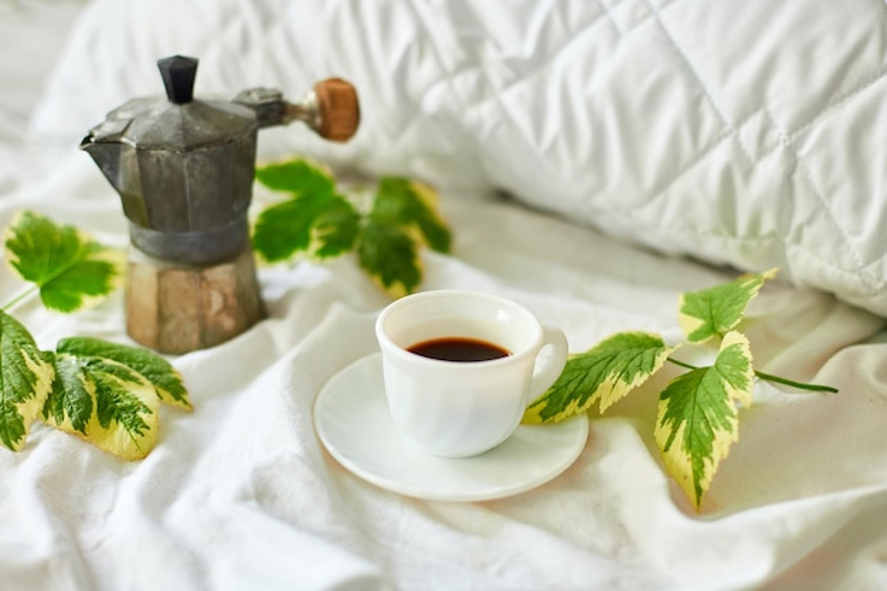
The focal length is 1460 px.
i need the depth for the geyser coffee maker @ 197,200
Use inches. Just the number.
29.4
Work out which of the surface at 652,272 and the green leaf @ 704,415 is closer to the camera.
green leaf @ 704,415
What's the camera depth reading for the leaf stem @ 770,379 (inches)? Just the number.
28.5
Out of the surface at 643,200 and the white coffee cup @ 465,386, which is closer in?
white coffee cup @ 465,386
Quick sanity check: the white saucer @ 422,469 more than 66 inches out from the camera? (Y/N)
N.
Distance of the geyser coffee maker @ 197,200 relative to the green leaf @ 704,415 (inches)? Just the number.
10.9
